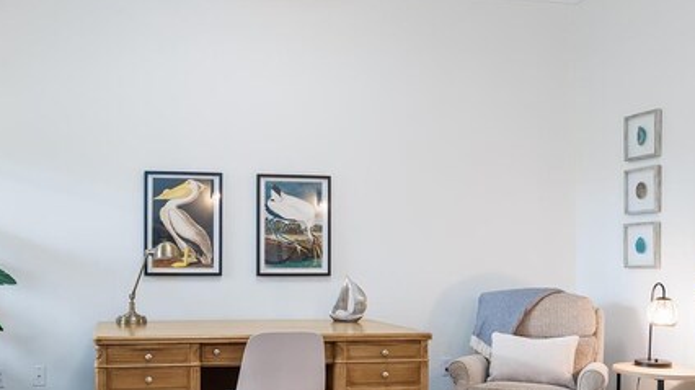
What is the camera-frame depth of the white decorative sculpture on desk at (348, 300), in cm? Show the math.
Edges: (353, 280), (336, 321)
Real size parallel to the image plane: about 24.6 cm
Size in the image = sqrt((353 - 336)^2 + (321 - 280)^2) = 44 px
Focal length: about 830 px
Depth = focal length * real size / size in the image = 830 * 24.6 / 44 = 464.0 cm
